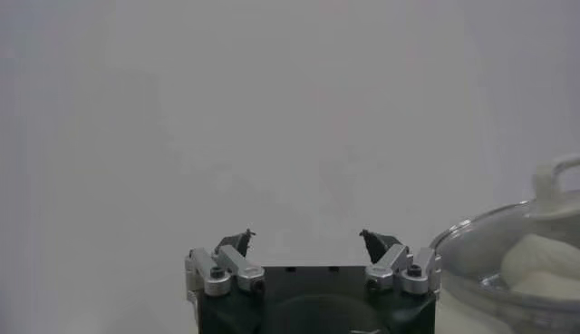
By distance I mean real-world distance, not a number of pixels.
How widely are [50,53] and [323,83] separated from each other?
18.76 inches

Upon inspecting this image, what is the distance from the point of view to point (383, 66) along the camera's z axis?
21.33 inches

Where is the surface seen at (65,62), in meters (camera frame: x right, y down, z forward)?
(-0.392, -0.184, 0.512)

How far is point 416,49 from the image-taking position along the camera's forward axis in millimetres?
543

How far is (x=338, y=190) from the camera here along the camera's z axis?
1.803 feet

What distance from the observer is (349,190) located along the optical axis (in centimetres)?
55.0

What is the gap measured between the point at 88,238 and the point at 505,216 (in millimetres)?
661

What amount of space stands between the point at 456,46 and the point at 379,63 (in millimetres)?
151

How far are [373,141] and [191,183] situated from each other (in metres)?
0.342

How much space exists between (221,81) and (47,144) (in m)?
0.326

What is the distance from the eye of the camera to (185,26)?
51.9 cm

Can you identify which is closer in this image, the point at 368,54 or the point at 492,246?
the point at 492,246

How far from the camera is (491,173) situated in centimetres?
55.4

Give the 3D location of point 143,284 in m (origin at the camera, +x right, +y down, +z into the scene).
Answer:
(-0.274, 0.215, 0.549)

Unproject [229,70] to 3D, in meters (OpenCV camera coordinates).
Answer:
(-0.110, -0.174, 0.529)

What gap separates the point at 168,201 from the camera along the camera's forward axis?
0.542 metres

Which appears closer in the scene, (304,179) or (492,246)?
(492,246)

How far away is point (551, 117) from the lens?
21.79 inches

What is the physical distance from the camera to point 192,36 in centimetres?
52.1

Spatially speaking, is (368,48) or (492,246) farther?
(368,48)

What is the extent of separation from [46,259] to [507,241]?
28.80 inches
